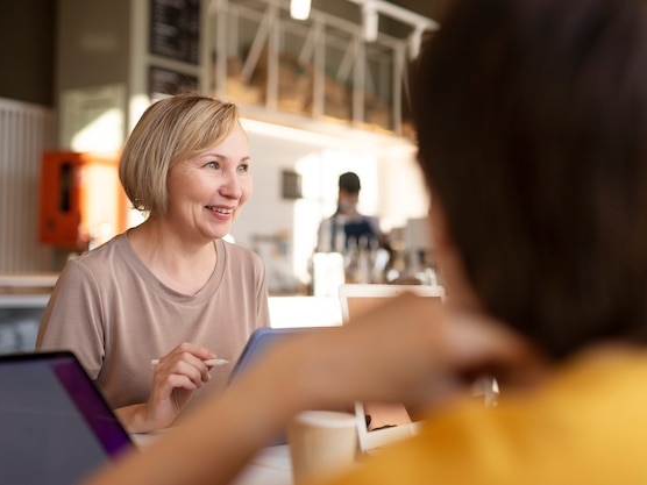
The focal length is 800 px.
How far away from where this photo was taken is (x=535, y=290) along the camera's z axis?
41cm

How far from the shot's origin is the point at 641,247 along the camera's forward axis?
0.40m

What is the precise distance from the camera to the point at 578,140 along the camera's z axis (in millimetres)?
389

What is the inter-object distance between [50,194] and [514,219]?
6192mm

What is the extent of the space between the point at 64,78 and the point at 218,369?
17.1 ft

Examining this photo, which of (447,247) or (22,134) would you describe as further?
(22,134)

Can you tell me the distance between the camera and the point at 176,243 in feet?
6.32

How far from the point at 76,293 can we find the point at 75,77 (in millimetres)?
4951

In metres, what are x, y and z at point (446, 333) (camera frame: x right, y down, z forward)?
(0.06, 0.05, 0.42)

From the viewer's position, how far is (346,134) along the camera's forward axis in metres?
8.23

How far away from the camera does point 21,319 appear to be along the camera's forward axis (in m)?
4.12

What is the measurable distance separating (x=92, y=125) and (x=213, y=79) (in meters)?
1.24

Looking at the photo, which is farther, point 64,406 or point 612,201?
point 64,406

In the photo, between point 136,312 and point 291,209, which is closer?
point 136,312

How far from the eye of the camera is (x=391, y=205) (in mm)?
9228

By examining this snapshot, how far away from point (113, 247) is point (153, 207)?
147 millimetres

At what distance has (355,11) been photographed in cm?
897

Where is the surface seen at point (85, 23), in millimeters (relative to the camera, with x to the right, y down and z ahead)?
(-1836, -1688, 6142)

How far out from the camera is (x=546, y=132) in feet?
1.28

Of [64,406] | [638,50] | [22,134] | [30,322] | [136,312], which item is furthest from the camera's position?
[22,134]

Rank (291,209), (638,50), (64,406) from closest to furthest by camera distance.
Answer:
1. (638,50)
2. (64,406)
3. (291,209)

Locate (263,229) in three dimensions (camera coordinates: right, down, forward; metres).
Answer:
(-0.56, -0.12, 7.49)

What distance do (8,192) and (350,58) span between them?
12.8 feet
